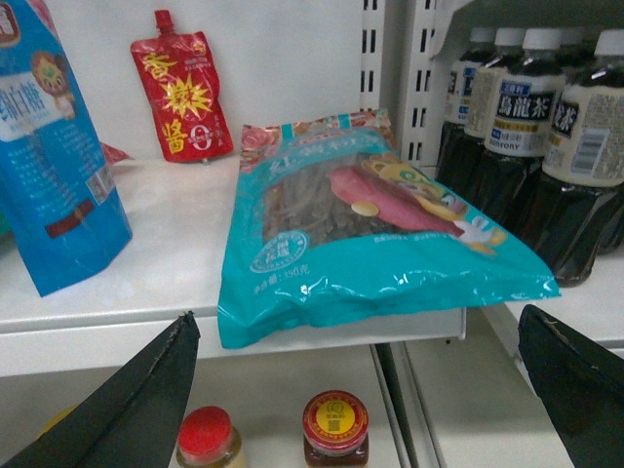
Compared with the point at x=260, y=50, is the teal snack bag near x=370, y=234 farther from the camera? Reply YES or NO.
NO

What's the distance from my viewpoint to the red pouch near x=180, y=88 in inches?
19.1 in

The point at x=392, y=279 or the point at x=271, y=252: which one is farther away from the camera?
the point at x=271, y=252

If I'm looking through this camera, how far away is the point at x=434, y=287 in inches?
9.2 in

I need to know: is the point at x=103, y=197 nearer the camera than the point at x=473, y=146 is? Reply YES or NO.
YES

